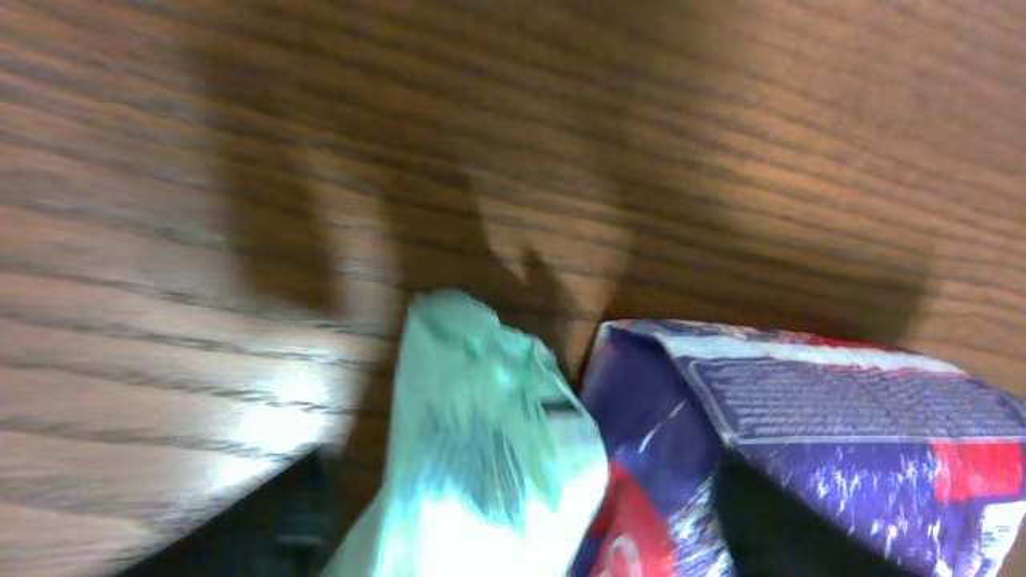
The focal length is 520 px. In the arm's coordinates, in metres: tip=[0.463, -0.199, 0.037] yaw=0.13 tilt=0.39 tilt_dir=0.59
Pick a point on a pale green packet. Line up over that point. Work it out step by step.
Pale green packet: pixel (486, 504)
Going straight down, the gripper lands at: (512, 473)
Error right in the image ≈ -0.006 m
Error up in the image ≈ -0.001 m
Image right, in the arm's axes = (cos(yaw), sin(yaw)) = (cos(0.13), sin(0.13)) = (0.992, 0.130)
Image up, in the arm's axes = (-sin(yaw), cos(yaw)) = (-0.130, 0.992)
Move = error right * image right + error up * image up = -0.006 * (0.992, 0.130) + (-0.001) * (-0.130, 0.992) = (-0.006, -0.002) m
Goal = tip + move = (0.463, -0.199) + (-0.006, -0.002) = (0.457, -0.201) m
Distance to move = sqrt((-0.006)^2 + (-0.002)^2) = 0.006 m
Lined up before moving (within 0.02 m)? 0.006 < 0.02, so yes
